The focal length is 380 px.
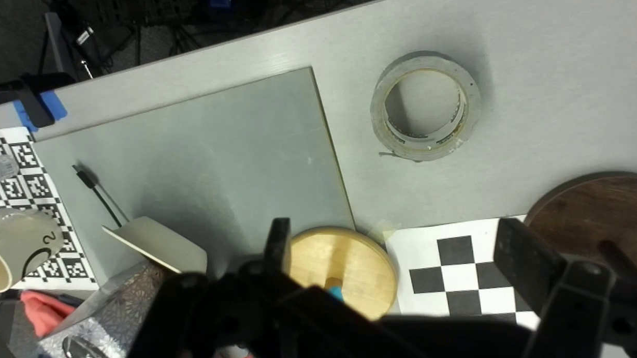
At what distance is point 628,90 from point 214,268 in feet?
1.735

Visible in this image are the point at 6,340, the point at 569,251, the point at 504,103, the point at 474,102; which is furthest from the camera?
the point at 6,340

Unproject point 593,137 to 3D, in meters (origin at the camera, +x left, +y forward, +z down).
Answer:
(-0.278, 0.385, -0.042)

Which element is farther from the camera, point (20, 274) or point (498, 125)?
point (20, 274)

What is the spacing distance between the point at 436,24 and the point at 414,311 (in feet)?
1.186

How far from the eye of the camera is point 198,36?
1.171m

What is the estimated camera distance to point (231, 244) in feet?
1.727

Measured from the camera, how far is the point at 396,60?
0.386 metres

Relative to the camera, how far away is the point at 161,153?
48.6 cm

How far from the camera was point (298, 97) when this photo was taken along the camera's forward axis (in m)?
0.423

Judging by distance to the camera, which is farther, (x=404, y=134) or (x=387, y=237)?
(x=387, y=237)

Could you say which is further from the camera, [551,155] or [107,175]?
[107,175]

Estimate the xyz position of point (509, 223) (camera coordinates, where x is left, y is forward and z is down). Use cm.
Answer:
(-7.3, 14.6, 1.7)

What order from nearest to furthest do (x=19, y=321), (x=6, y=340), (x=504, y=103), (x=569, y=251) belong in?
(x=504, y=103) → (x=569, y=251) → (x=6, y=340) → (x=19, y=321)

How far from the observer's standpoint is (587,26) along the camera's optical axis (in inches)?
13.70

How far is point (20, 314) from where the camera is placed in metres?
1.213

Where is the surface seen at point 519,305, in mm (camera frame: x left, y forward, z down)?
(-254, 481, 161)

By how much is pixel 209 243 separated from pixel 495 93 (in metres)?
0.405

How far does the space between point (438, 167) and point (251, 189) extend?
0.753 feet

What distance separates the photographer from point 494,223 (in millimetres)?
443

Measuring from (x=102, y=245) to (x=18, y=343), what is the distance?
110.7 centimetres

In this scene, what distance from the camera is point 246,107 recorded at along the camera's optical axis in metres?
0.439

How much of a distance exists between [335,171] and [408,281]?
18.0cm
